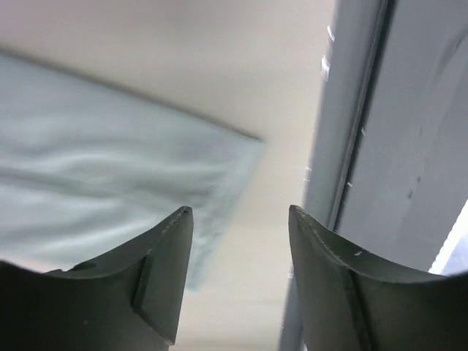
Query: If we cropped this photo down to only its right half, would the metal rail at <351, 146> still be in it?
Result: yes
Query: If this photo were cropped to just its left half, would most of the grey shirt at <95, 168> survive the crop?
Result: yes
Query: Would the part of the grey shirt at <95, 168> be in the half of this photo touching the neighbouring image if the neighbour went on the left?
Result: yes
